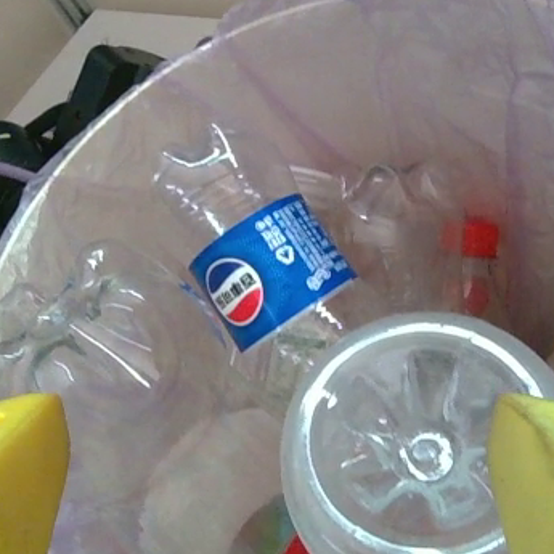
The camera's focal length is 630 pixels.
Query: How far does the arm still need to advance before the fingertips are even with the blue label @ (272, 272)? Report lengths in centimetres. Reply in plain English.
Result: 13.2 cm.
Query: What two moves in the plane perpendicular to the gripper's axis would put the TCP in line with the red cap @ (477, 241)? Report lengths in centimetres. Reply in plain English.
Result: Shift 10.5 cm right and 9.5 cm down.
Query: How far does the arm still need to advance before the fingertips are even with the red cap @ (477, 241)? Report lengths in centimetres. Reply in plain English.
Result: 21.7 cm.
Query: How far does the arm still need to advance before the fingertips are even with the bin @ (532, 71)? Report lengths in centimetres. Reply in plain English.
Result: 17.8 cm.
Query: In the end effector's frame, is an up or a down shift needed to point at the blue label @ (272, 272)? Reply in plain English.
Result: It's down in the gripper's frame.
